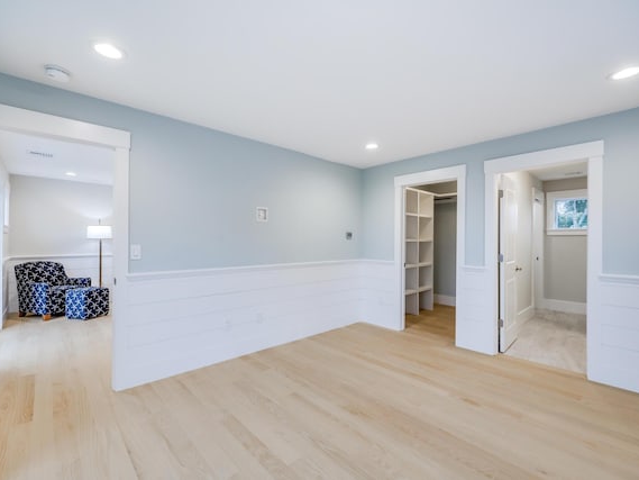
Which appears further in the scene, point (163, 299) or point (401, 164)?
point (401, 164)

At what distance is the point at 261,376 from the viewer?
118 inches

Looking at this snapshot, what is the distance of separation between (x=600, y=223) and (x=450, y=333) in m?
2.20

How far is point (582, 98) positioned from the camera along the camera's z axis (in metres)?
2.58

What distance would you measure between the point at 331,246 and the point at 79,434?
3287 millimetres

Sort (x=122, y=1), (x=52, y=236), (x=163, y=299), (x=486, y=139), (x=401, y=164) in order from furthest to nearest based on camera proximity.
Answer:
(x=52, y=236) → (x=401, y=164) → (x=486, y=139) → (x=163, y=299) → (x=122, y=1)

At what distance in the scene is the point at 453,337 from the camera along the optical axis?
420cm

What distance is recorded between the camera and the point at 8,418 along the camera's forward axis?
221 cm

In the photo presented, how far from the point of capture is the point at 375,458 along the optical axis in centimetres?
190

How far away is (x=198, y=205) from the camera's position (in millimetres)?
3161

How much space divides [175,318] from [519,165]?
3838 mm

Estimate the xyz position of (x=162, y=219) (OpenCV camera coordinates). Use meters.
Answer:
(-1.47, -0.19, 2.92)

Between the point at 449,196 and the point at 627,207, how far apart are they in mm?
2944

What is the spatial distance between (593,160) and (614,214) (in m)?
0.53

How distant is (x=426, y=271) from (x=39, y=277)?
6839mm

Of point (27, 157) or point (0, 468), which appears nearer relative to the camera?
point (0, 468)

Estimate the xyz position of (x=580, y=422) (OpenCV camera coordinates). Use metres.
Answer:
(1.86, 1.30, 2.30)

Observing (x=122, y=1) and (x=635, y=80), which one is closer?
(x=122, y=1)

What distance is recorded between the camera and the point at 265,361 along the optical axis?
11.0 feet

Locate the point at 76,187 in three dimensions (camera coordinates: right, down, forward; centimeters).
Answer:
(-487, -105, 624)

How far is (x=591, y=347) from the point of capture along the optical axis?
299cm

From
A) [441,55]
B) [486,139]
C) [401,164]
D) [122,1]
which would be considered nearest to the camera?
[122,1]

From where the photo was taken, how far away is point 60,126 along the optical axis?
7.80 ft
